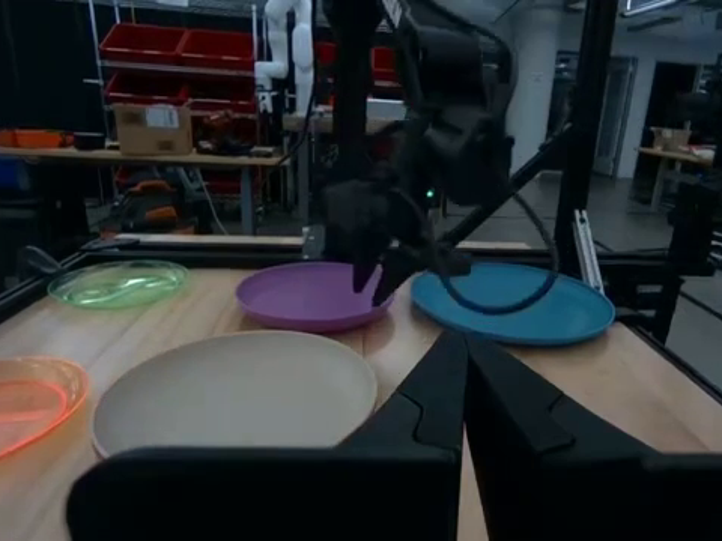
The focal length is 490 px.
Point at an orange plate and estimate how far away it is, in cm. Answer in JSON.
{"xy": [9, 398], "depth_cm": 40.3}
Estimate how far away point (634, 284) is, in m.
0.84
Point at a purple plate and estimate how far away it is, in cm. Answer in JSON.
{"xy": [297, 298], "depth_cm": 64.3}
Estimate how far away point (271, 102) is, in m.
2.92
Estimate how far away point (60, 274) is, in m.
0.63
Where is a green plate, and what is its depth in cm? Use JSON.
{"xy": [107, 286], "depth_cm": 63.2}
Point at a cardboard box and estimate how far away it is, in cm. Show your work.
Location: (154, 126)
Endpoints: (152, 105), (152, 154)
Size in the image = 154 - 105 = 49 px
Actual size: about 28.4 cm
Depth = focal length * actual size / size in the image = 490 * 28.4 / 49 = 284.0 cm
